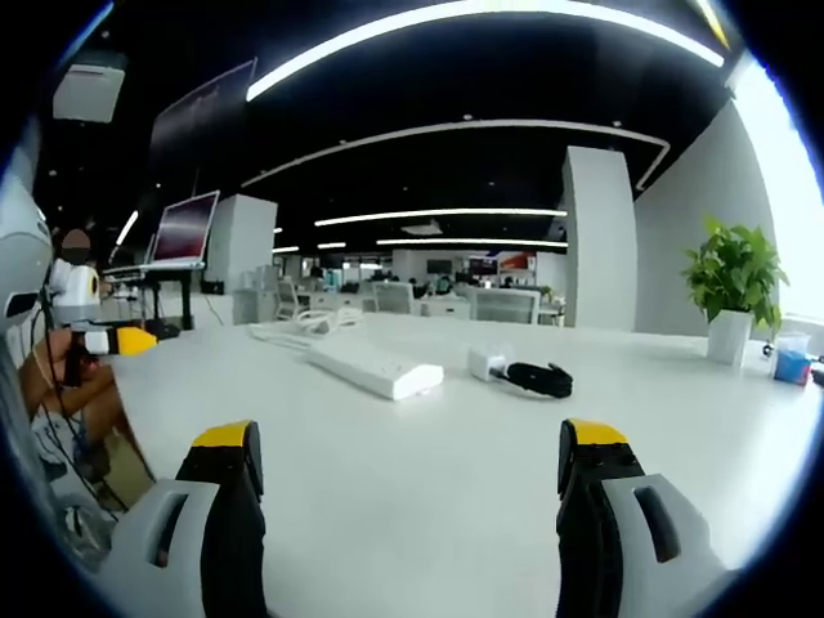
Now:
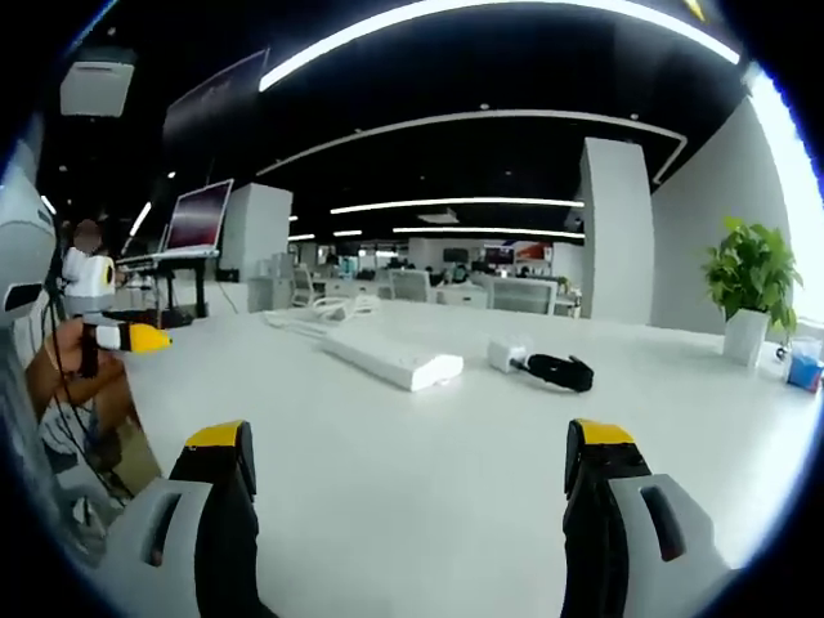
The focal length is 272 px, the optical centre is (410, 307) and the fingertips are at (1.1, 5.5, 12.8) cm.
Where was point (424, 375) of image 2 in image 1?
[404, 384]
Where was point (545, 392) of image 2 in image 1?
[525, 399]
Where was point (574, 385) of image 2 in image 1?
[554, 392]
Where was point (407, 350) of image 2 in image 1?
[390, 360]
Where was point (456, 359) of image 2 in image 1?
[436, 369]
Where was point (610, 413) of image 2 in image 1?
[599, 416]
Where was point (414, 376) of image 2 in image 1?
[395, 386]
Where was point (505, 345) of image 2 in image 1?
[484, 354]
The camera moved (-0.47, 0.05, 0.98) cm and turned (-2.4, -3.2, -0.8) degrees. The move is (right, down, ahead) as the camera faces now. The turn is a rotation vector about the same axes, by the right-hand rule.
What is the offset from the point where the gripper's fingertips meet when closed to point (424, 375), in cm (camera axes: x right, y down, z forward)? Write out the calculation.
Match in image 1: (404, 384)
Lens distortion: small
With the camera's turn undone = (404, 384) rotated by (2.4, 3.2, 0.8) degrees = (418, 372)
Disparity in x = 418 - 424 = -6 px, too small to triangulate
Estimated depth ≈ 29.6 cm
Right of the camera ≈ 1.6 cm
Down from the camera ≈ 7.6 cm
From the fingertips = (right, down, depth) - fingertips = (1.6, 7.6, 29.6) - (1.1, 5.5, 12.8) = (0.5, 2.1, 16.8) cm
Would closing now pinch that exact spot? no
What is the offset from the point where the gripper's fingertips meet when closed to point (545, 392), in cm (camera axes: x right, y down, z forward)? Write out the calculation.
Match in image 1: (525, 399)
Lens distortion: too large to triangulate
Estimated depth ≈ 29.9 cm
Right of the camera ≈ 16.9 cm
Down from the camera ≈ 10.6 cm
From the fingertips = (right, down, depth) - fingertips = (16.9, 10.6, 29.9) - (1.1, 5.5, 12.8) = (15.8, 5.1, 17.1) cm
Would closing now pinch that exact spot? no
